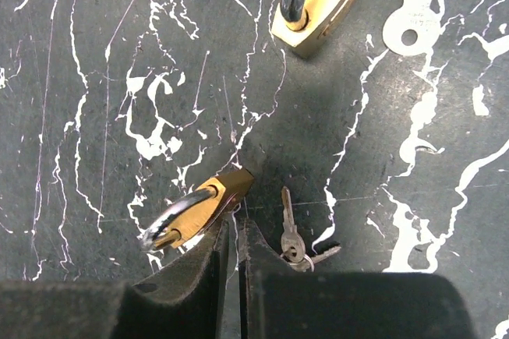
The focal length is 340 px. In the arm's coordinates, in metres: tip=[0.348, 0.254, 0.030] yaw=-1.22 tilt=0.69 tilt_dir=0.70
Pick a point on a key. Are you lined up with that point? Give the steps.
Key: pixel (291, 240)
Where the gripper would land if lowered vertically: (242, 216)
Gap right in the picture ≈ 0.024 m
Gap up in the picture ≈ -0.010 m
Picture right, in the arm's axes = (cos(yaw), sin(yaw)) = (cos(-1.22), sin(-1.22)) = (0.344, -0.939)
Picture up, in the arm's axes = (-sin(yaw), cos(yaw)) = (0.939, 0.344)
Move = gap right × picture right + gap up × picture up = 0.024 × (0.344, -0.939) + (-0.010) × (0.939, 0.344) = (-0.001, -0.026) m
Goal = tip + move = (0.348, 0.254) + (-0.001, -0.026) = (0.347, 0.228) m
Length of the move = √((-0.001)² + (-0.026)²) = 0.026 m
Lined up (within 0.02 m)? 0.026 ≥ 0.02, so no
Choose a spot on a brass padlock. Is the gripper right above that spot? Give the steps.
Brass padlock: pixel (192, 213)
Where the gripper would land if lowered vertically: (242, 216)
Gap right in the picture ≈ -0.010 m
Gap up in the picture ≈ 0.011 m
Picture right, in the arm's axes = (cos(yaw), sin(yaw)) = (cos(-1.22), sin(-1.22)) = (0.344, -0.939)
Picture up, in the arm's axes = (-sin(yaw), cos(yaw)) = (0.939, 0.344)
Move = gap right × picture right + gap up × picture up = -0.010 × (0.344, -0.939) + 0.011 × (0.939, 0.344) = (0.007, 0.013) m
Goal = tip + move = (0.348, 0.254) + (0.007, 0.013) = (0.355, 0.267) m
Length of the move = √(0.007² + 0.013²) = 0.015 m
Lined up (within 0.02 m)? 0.015 < 0.02, so yes
